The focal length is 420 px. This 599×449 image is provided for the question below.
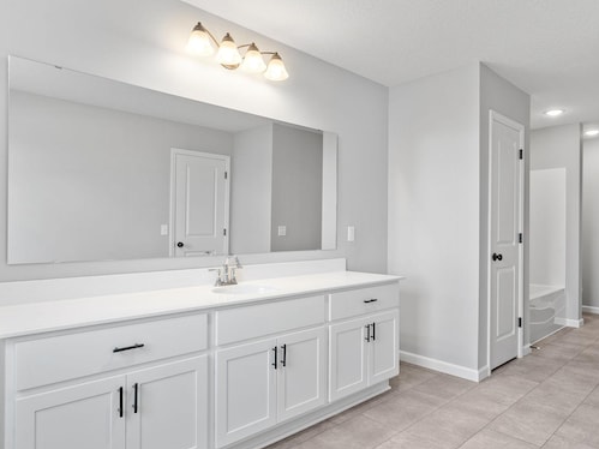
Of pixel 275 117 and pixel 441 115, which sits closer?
pixel 275 117

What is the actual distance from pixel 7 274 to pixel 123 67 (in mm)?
1142

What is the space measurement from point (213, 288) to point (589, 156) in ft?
18.8

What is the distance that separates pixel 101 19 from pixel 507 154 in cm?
319

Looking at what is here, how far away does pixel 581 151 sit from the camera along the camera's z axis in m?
5.19

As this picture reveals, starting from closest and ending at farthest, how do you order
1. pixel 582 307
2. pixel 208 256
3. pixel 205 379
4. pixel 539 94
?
pixel 205 379 → pixel 208 256 → pixel 539 94 → pixel 582 307

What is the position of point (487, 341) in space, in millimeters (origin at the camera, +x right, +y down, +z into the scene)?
(1510, 938, 3359)

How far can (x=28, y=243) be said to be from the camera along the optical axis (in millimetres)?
1908

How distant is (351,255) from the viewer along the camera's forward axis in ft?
11.5

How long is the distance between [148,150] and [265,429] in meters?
1.59

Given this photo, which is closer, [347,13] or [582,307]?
[347,13]

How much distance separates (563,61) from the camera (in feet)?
10.6

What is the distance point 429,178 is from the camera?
11.8 feet

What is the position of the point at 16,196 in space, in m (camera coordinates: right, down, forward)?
(-1.25, -0.12, 1.89)

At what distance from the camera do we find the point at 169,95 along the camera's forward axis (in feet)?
7.85

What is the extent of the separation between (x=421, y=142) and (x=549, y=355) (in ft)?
7.56

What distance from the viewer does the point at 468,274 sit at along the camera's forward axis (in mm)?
3310

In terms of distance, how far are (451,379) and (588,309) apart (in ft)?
12.3

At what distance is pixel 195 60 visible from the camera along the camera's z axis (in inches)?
97.9

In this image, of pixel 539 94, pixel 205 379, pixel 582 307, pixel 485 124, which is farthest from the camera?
pixel 582 307

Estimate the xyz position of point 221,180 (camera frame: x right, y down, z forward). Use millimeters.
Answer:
(-478, -269, 2604)

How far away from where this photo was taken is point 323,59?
10.6 feet
